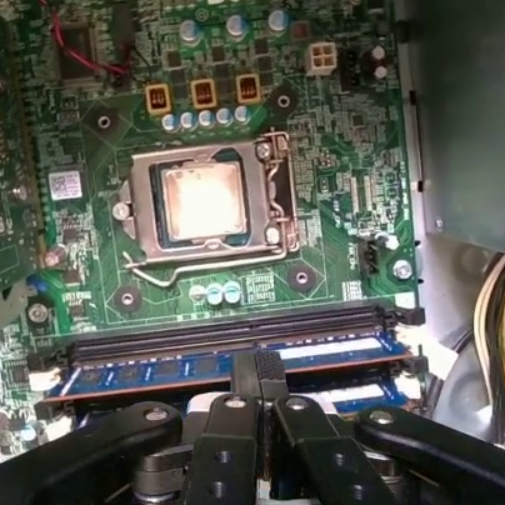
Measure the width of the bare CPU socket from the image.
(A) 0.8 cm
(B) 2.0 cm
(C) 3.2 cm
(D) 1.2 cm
(C) 3.2 cm
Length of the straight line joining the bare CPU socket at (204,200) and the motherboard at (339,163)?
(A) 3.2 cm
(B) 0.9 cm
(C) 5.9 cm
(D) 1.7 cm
(C) 5.9 cm
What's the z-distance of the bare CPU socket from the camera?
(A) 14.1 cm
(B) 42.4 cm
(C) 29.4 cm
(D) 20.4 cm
(D) 20.4 cm
